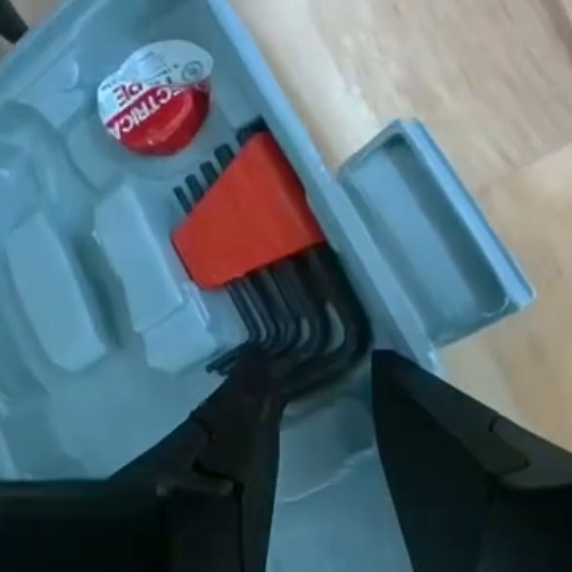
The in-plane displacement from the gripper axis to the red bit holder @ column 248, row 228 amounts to 1.9 cm to the left and 2.6 cm up.
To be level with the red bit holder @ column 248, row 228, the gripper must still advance 2.3 cm.
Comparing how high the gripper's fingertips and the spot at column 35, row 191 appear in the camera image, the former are lower.
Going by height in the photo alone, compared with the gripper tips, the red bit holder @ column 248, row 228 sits higher.
